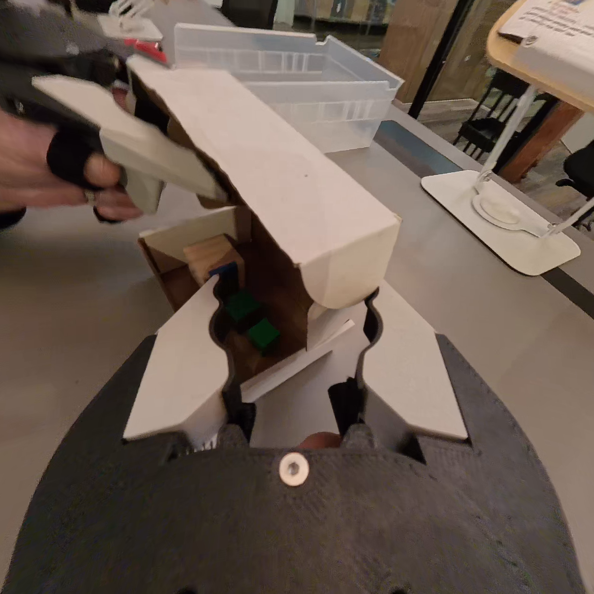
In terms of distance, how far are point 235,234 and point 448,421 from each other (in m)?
0.234

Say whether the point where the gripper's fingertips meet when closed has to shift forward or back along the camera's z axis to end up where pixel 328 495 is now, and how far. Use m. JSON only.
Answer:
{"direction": "back", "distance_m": 0.107}

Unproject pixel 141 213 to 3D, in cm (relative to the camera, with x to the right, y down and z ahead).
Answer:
(-13.2, -7.1, 21.2)

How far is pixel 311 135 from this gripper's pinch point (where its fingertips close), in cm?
33.3

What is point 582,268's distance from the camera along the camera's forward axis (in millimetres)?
362

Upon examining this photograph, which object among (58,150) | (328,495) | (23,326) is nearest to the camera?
(328,495)

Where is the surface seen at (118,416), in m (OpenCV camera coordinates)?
(-0.044, 0.030, 0.062)

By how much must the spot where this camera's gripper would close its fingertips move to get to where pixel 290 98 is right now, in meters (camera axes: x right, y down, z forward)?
(-0.009, -0.242, 0.170)

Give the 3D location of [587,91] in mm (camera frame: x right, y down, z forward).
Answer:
(301, -213, 259)

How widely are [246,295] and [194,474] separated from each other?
17.1 cm

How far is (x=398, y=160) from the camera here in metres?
0.460

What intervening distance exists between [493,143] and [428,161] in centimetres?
154.4

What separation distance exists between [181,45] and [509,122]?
49.8 cm

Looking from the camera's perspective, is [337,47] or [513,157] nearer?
[337,47]

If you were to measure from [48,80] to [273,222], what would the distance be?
145mm

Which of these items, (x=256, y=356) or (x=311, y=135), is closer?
(x=256, y=356)

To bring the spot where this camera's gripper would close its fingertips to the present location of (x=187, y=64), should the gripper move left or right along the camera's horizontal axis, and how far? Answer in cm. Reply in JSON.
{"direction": "left", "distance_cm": 17.6}

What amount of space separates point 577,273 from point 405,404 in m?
0.471

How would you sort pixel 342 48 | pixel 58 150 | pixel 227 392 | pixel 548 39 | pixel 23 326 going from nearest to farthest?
pixel 227 392
pixel 58 150
pixel 23 326
pixel 548 39
pixel 342 48

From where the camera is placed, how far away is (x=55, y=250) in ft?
0.794

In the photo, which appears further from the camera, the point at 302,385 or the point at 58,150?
the point at 302,385

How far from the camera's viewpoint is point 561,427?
0.224 meters

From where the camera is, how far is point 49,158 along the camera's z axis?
142mm

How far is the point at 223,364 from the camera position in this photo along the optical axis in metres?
0.077

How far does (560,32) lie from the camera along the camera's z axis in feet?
0.920

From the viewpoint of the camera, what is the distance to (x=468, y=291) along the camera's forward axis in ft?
0.986

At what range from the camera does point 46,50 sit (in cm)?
13.2
